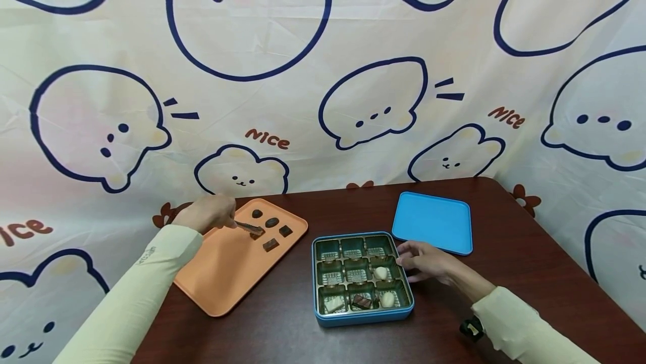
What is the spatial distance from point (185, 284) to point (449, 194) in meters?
0.720

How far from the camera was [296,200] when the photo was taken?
750 mm

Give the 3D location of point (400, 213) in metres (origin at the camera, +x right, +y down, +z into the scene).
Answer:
(0.189, 0.091, 0.637)

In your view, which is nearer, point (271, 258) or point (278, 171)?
point (271, 258)

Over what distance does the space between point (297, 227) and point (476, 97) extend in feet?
1.820

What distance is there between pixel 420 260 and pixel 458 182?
437mm

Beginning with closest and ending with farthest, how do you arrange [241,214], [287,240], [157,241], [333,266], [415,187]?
[157,241]
[333,266]
[287,240]
[241,214]
[415,187]

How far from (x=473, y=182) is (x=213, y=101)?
0.764 metres

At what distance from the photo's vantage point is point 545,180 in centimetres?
62.2

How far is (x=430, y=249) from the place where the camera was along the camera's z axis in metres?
0.453

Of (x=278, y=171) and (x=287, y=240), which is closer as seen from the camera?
(x=287, y=240)

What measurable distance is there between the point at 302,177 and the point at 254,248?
24.6cm

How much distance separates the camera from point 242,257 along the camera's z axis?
57.4 centimetres

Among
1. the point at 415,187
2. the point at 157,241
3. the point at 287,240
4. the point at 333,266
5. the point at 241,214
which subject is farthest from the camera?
the point at 415,187

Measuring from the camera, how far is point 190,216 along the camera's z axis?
40.8 cm

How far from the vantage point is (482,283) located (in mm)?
369

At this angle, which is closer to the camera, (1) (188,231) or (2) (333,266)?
(1) (188,231)

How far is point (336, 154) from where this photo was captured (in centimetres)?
65.6

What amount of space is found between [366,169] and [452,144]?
24.4cm

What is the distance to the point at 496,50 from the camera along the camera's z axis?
0.495 m

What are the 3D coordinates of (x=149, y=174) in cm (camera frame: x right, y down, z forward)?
(-44.4, -2.1, 59.8)

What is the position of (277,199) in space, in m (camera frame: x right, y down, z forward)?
(-0.159, 0.059, 0.748)

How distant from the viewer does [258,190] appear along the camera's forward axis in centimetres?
71.7
